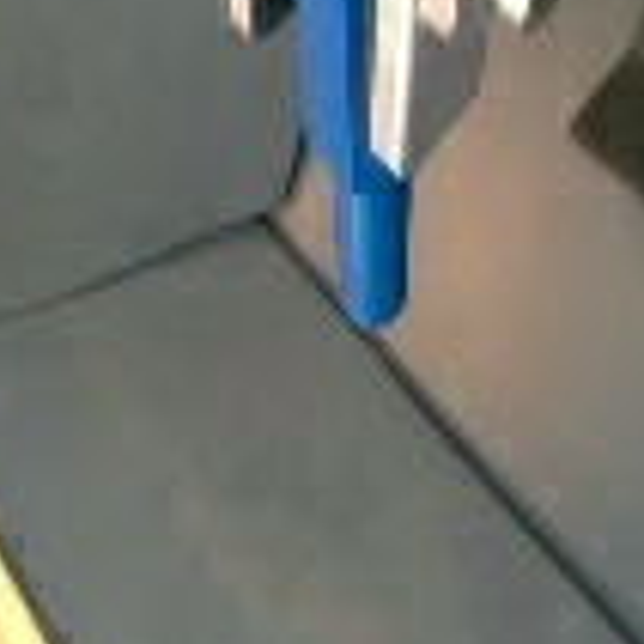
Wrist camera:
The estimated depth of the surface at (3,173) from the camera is 54.1 cm.
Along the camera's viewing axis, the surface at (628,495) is 44.3 cm out.
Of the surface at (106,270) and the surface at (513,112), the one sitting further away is the surface at (106,270).
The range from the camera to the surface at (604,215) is 42.8 cm.
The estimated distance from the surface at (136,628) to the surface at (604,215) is 28.2 cm.
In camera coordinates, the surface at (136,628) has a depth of 50.0 cm.
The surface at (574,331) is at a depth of 44.7 cm.
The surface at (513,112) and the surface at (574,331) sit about 8.2 cm from each other.
